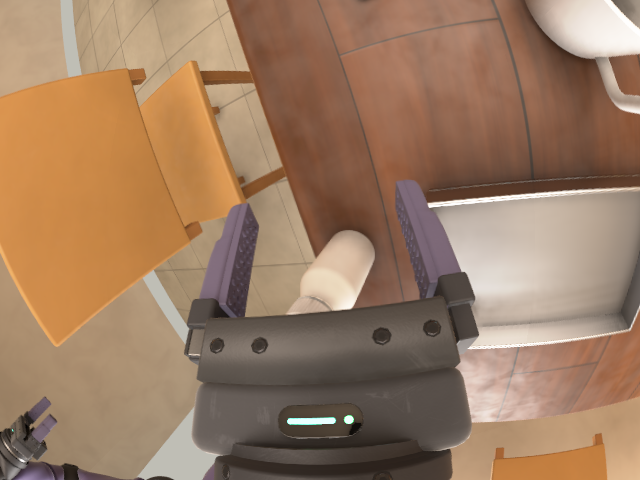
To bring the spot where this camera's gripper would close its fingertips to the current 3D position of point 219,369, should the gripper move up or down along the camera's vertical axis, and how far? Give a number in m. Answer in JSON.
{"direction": "down", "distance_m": 0.051}

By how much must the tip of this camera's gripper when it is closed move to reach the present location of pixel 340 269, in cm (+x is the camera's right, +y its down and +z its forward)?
(1.4, 3.9, 7.2)

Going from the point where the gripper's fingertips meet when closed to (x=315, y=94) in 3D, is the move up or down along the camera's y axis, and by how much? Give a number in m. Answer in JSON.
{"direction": "up", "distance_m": 0.104}

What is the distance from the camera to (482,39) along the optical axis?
0.134 m

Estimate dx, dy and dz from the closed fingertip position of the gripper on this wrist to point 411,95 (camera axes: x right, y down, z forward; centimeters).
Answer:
(6.7, -9.1, 4.8)

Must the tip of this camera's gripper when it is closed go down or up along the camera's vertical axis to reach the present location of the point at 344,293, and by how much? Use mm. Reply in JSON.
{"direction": "down", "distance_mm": 56}

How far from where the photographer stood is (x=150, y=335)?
2.306m

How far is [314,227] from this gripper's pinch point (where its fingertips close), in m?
0.141

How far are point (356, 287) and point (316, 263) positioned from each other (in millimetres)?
36

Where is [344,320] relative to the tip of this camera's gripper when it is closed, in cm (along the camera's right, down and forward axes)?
(0.5, 3.8, -6.1)

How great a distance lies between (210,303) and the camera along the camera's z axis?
0.287ft

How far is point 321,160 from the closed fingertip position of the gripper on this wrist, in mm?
116

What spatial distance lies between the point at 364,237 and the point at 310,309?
9.8 centimetres

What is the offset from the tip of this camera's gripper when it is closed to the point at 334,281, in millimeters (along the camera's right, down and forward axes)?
(9, 47, 64)

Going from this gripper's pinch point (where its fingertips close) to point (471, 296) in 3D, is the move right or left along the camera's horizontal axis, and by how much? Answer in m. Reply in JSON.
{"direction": "right", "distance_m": 0.045}

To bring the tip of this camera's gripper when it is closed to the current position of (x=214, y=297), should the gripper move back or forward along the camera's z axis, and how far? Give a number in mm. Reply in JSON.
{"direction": "back", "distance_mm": 38}

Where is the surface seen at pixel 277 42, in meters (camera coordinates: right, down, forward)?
(-0.037, -0.171, 0.192)

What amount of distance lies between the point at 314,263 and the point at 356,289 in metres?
0.039

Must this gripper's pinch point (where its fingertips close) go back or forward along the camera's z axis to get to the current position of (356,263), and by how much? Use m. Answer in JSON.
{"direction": "forward", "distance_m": 0.086}

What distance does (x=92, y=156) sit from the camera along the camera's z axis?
350 mm
